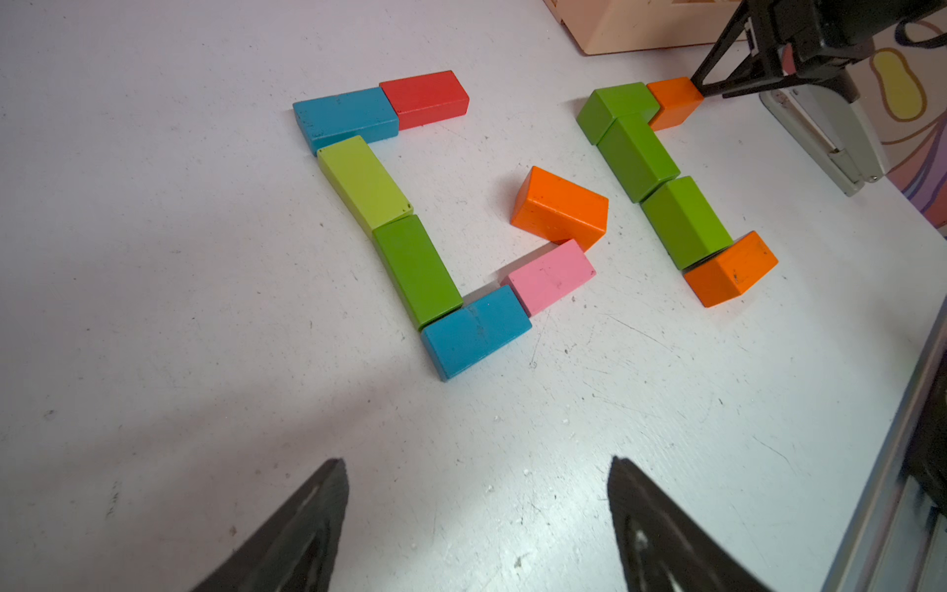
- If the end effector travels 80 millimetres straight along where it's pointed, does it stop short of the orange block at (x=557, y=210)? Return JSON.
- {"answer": true}
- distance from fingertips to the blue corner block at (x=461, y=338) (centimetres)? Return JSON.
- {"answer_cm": 9.1}
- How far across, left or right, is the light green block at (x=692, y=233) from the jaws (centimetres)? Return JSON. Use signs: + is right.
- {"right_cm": 16.4}
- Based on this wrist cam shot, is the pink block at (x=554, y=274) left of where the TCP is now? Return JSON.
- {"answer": false}
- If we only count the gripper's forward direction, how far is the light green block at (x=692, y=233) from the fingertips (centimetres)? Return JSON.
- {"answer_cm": 17.9}
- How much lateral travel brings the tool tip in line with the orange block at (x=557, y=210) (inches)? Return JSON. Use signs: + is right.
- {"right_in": 2.1}
